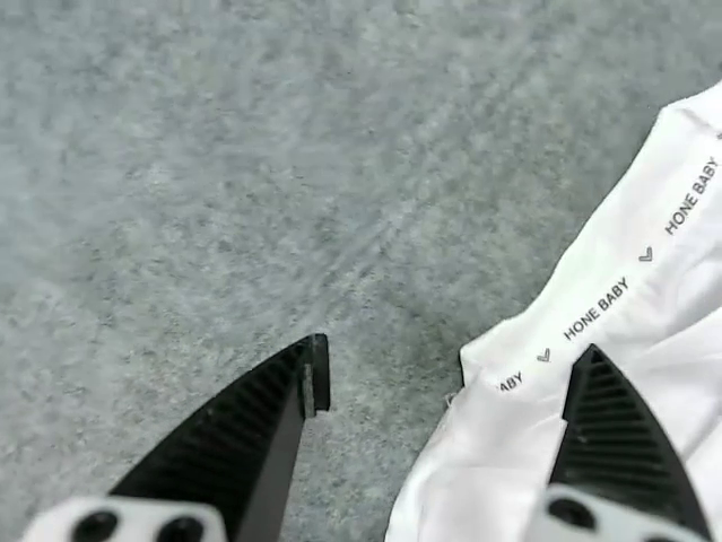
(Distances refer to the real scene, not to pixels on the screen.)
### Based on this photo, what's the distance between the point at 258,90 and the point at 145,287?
8 centimetres

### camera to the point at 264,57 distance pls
17 centimetres

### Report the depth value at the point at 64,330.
18 centimetres

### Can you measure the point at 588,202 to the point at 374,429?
11 centimetres

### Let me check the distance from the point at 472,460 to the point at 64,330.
15 centimetres

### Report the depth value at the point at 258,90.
17 centimetres

